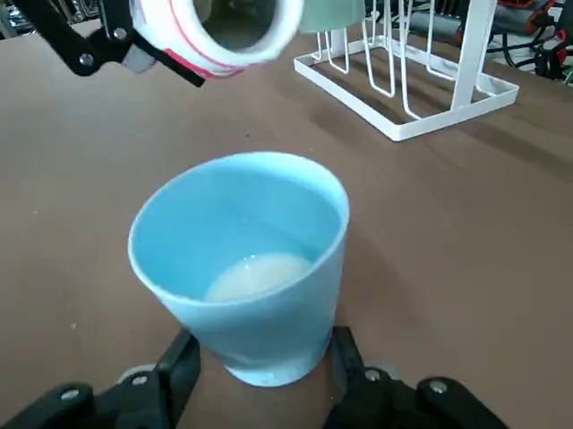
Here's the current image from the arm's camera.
**Question:** Estimate depth: the light-blue cylindrical cup @ column 246, row 258. (in inches)
**Answer:** 7 inches

**Question:** Where along the depth axis is the spot at pixel column 47, row 289, counting from the camera (inches)?
**Answer:** 9 inches

**Question:** How far is it from the light-blue cylindrical cup @ column 246, row 258 over to the spot at pixel column 114, row 243 (inches)?
**Answer:** 5 inches

**Question:** Is the spot at pixel column 346, row 412 or is the spot at pixel column 114, row 243 the farther one from the camera?
**Answer:** the spot at pixel column 114, row 243

**Question:** What's the camera depth reading for the spot at pixel column 72, row 273 (inches)?
**Answer:** 9 inches

**Question:** How far does the camera sit from the spot at pixel column 159, row 400 (inches)?
**Answer:** 4 inches

**Question:** which one closer to camera, the spot at pixel column 422, row 295 or the spot at pixel column 289, row 416?
**Answer:** the spot at pixel column 289, row 416

